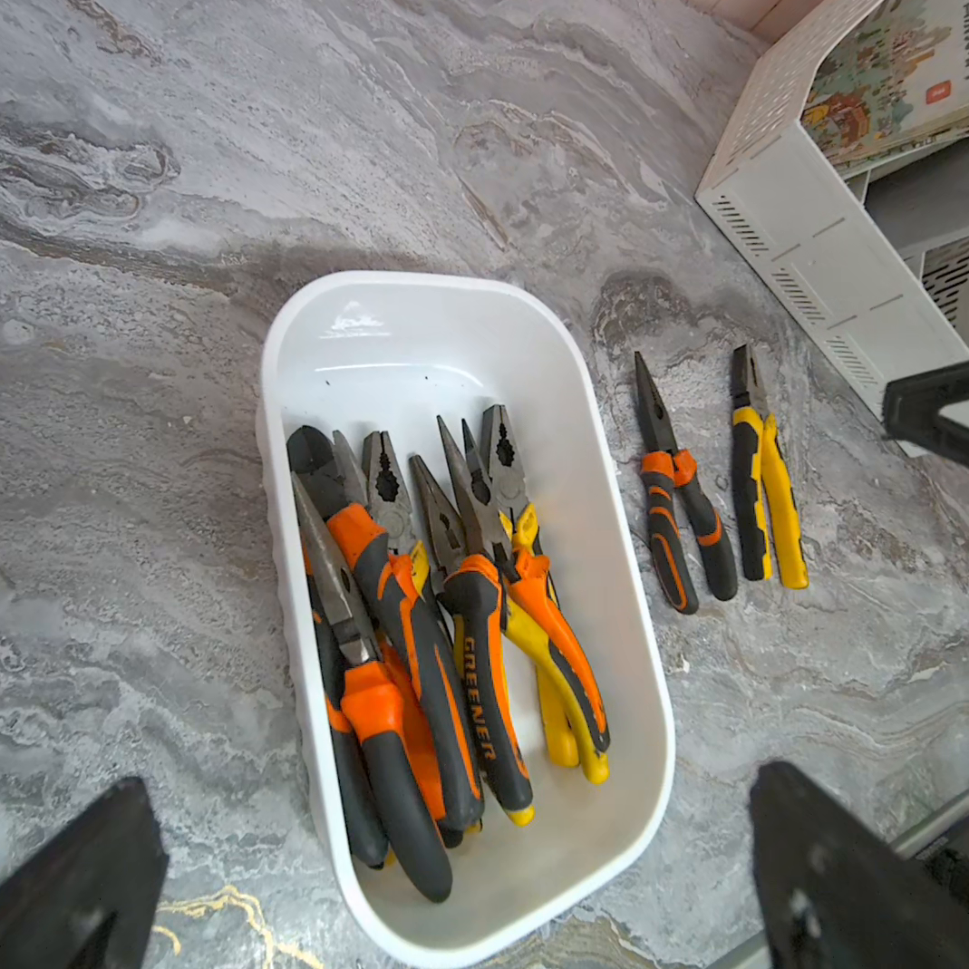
### does the white storage box at (389, 349) fall within 10 centimetres of gripper tips
(Y/N)
N.

